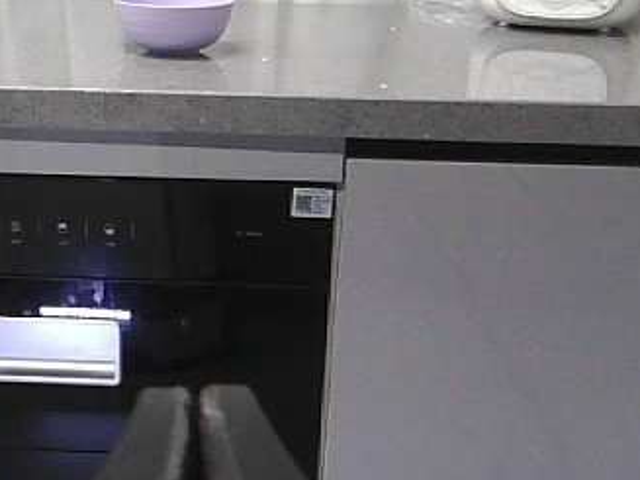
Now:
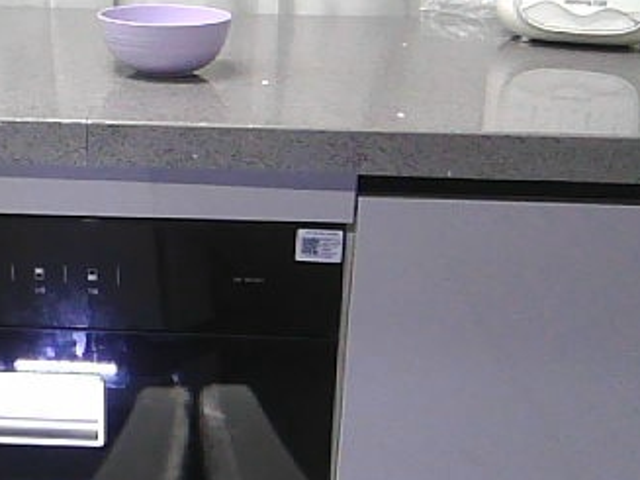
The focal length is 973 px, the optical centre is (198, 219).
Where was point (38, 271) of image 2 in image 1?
[61, 226]
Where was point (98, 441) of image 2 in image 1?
[115, 380]
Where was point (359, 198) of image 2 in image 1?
[347, 160]
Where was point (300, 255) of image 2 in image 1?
[295, 211]
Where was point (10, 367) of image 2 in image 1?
[36, 312]
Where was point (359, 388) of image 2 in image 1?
[347, 332]
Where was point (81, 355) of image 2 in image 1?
[99, 302]
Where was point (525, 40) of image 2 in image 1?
[504, 24]
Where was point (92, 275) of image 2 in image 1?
[110, 230]
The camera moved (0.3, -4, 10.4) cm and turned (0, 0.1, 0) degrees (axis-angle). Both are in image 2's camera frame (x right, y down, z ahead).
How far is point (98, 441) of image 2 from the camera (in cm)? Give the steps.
Same point in image 1: (115, 380)
Lens distortion: small
Corrected for the turn = (115, 380) rotated by (0, -0.1, 0) degrees = (113, 380)
Shift in y = 380 - 441 = -61 px
Pixels from centre = 380 - 219 = 161 px
Depth = (focal length * move down - pixels from centre * move ahead) / shift = (973 * (-4) - 161 * 10.4) / (-61) = (-3892 - 1674.4) / (-61) = -5566.4 / (-61) = 91.3 cm
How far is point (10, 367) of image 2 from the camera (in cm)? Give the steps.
Same point in image 1: (36, 312)
Lens distortion: small
Corrected for the turn = (36, 312) rotated by (0, -0.1, 0) degrees = (34, 312)
Shift in y = 312 - 367 = -55 px
Pixels from centre = 312 - 219 = 93 px
Depth = (focal length * move down - pixels from centre * move ahead) / shift = (973 * (-4) - 93 * 10.4) / (-55) = (-3892 - 967.2) / (-55) = -4859.2 / (-55) = 88.3 cm
